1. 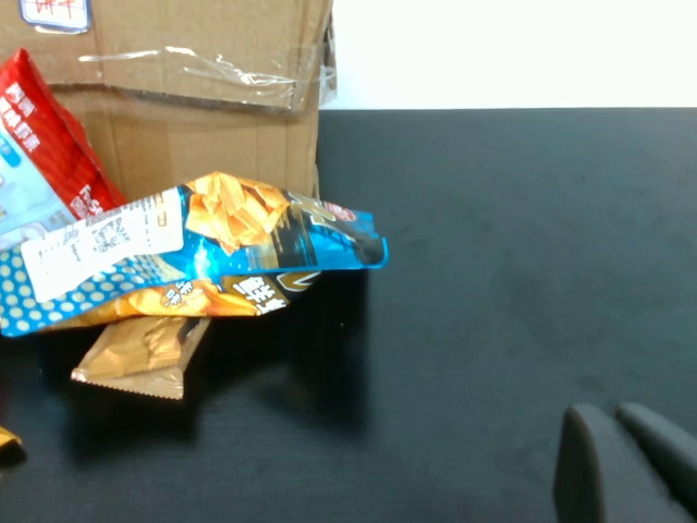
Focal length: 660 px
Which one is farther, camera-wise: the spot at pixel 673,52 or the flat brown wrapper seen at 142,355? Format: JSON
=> {"answer": "spot at pixel 673,52"}
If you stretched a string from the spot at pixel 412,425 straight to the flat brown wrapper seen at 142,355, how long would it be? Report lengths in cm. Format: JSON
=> {"answer_cm": 15.3}
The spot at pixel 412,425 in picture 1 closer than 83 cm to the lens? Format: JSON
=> {"answer": true}
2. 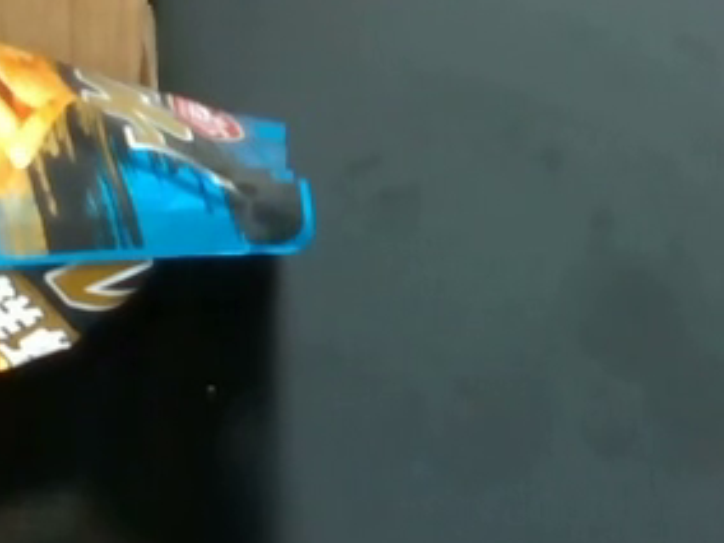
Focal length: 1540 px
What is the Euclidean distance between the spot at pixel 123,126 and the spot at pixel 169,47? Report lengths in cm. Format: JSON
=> {"answer_cm": 16.9}
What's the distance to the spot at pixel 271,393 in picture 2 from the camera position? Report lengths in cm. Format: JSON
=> {"answer_cm": 41.6}
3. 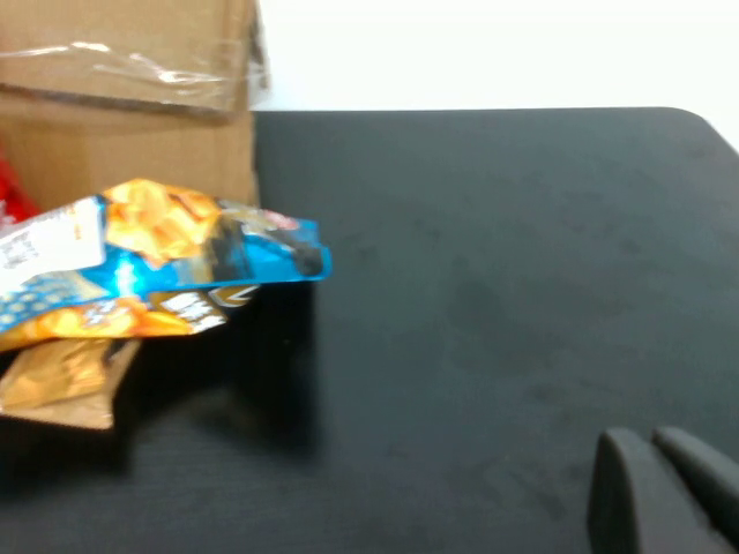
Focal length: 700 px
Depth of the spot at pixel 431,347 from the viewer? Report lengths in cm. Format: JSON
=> {"answer_cm": 42.2}
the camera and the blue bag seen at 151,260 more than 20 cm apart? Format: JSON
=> {"answer": true}
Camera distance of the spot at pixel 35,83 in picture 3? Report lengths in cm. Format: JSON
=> {"answer_cm": 38.3}
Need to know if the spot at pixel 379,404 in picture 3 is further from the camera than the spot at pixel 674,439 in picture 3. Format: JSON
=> {"answer": true}
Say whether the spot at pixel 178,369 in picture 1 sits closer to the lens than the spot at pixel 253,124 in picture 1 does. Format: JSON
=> {"answer": true}
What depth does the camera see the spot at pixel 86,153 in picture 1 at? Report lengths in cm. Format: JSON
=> {"answer_cm": 40.2}
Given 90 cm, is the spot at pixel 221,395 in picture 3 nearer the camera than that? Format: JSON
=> {"answer": true}
